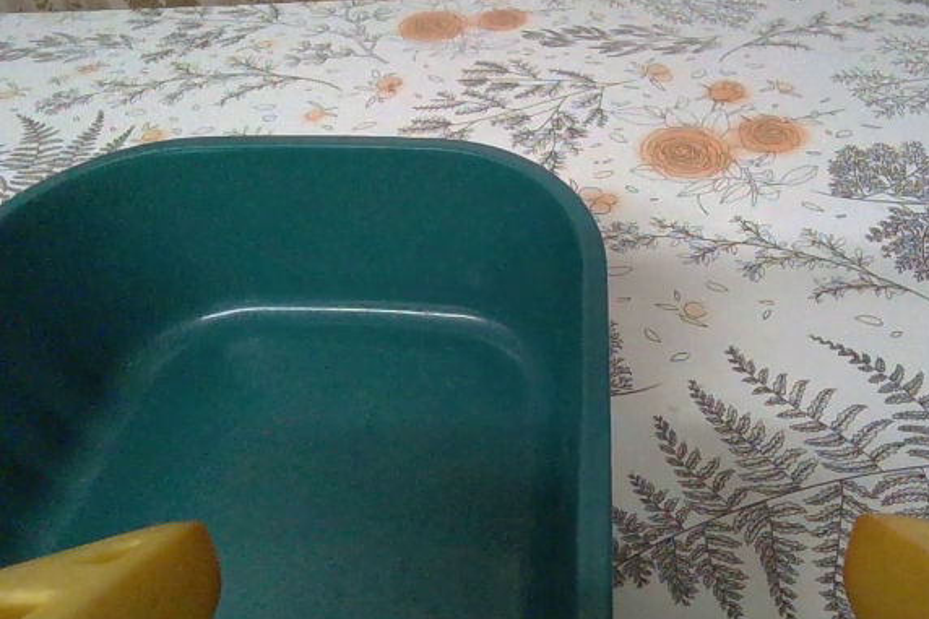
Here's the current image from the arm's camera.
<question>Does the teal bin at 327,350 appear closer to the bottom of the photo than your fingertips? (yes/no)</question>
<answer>no</answer>
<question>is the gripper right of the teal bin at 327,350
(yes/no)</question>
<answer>yes</answer>
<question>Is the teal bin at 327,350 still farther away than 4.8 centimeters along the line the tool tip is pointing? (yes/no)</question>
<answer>yes</answer>
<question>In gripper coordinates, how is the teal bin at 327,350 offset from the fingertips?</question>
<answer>left 6.6 centimeters / down 2.9 centimeters / forward 11.6 centimeters</answer>
